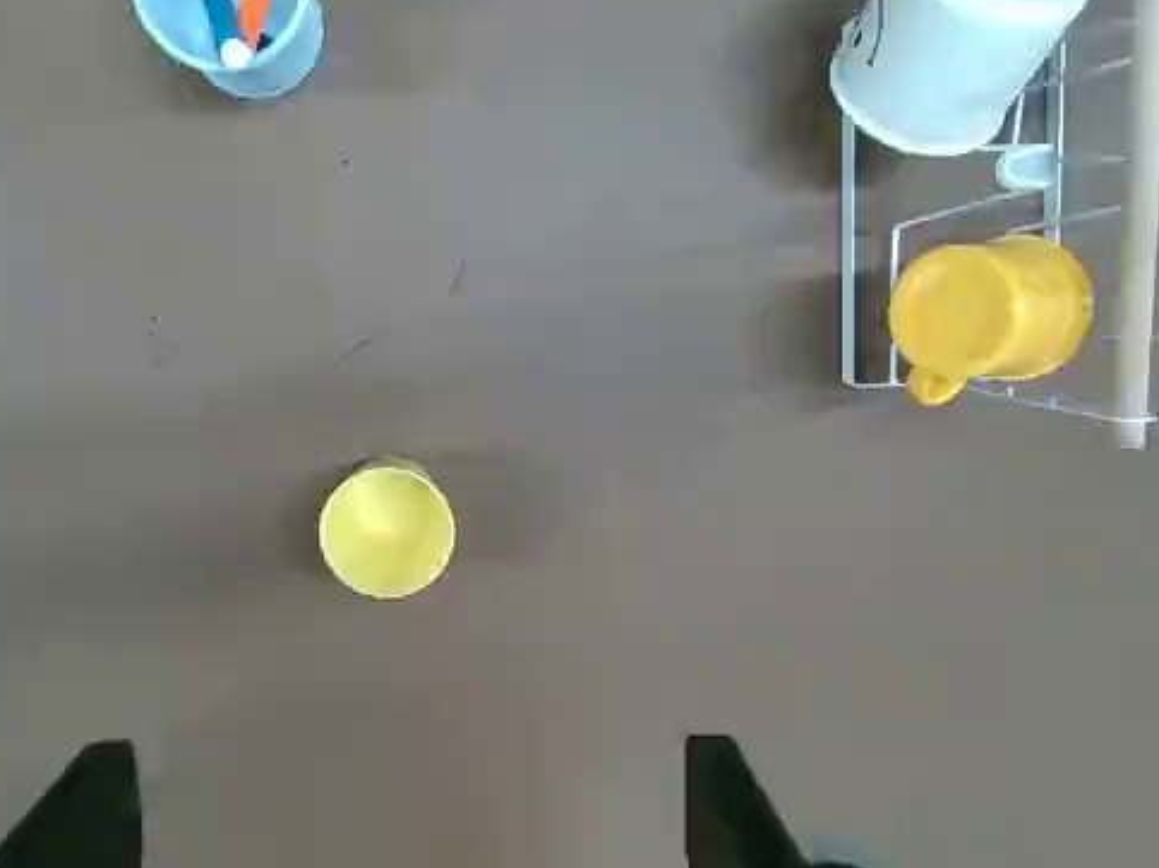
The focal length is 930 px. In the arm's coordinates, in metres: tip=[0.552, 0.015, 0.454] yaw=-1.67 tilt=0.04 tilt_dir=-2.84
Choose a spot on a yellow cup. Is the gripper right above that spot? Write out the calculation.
Yellow cup: pixel (387, 533)
Going straight down, the gripper lands at: (449, 397)
Error right in the image ≈ -0.038 m
Error up in the image ≈ -0.076 m
Image right, in the arm's axes = (cos(yaw), sin(yaw)) = (cos(-1.67), sin(-1.67)) = (-0.099, -0.995)
Image up, in the arm's axes = (-sin(yaw), cos(yaw)) = (0.995, -0.099)
Move = error right × image right + error up × image up = -0.038 × (-0.099, -0.995) + (-0.076) × (0.995, -0.099) = (-0.072, 0.045) m
Goal = tip + move = (0.552, 0.015) + (-0.072, 0.045) = (0.480, 0.060) m
Distance to move = √((-0.072)² + 0.045²) = 0.085 m
Lined up (within 0.02 m)? 0.085 ≥ 0.02, so no
